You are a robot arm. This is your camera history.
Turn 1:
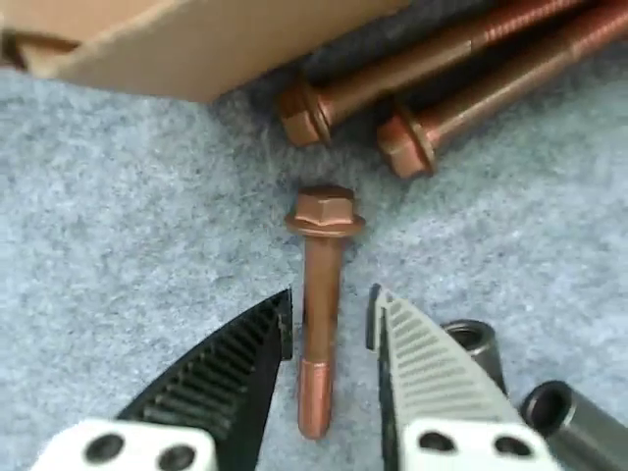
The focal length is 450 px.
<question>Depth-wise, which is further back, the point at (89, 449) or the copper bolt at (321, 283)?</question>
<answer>the copper bolt at (321, 283)</answer>
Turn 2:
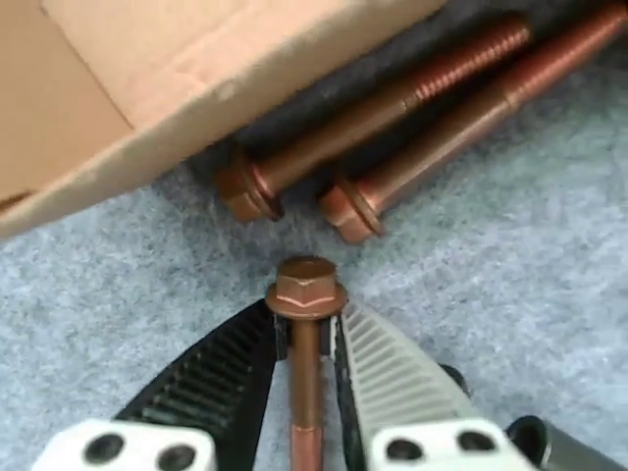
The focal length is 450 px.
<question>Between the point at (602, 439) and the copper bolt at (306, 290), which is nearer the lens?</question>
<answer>the copper bolt at (306, 290)</answer>
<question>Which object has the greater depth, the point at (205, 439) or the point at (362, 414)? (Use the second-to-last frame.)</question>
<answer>the point at (362, 414)</answer>
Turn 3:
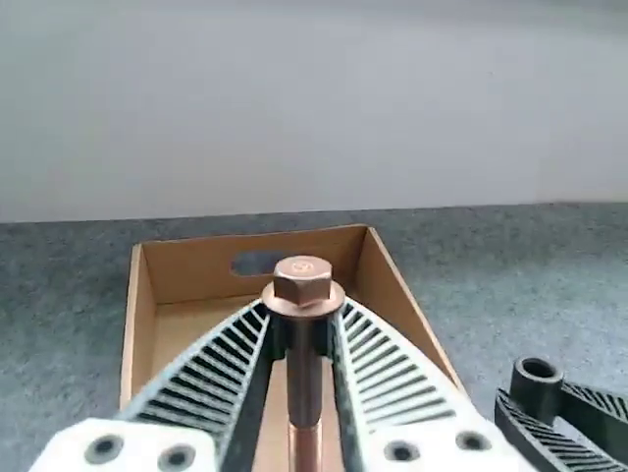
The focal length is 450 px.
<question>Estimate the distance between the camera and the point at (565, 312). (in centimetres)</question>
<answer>41.9 centimetres</answer>
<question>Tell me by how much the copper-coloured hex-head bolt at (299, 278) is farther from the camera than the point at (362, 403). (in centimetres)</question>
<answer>2.4 centimetres</answer>
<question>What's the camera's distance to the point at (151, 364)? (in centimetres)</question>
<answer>29.2 centimetres</answer>
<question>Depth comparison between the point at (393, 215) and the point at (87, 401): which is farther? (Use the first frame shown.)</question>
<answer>the point at (87, 401)</answer>
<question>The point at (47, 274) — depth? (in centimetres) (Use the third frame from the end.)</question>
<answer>12.9 centimetres</answer>
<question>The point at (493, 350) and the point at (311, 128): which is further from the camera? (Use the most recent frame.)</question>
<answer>the point at (311, 128)</answer>
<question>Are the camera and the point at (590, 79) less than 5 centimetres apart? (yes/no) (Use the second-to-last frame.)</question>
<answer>no</answer>
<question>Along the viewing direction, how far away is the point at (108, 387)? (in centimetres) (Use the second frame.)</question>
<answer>12.4 centimetres</answer>
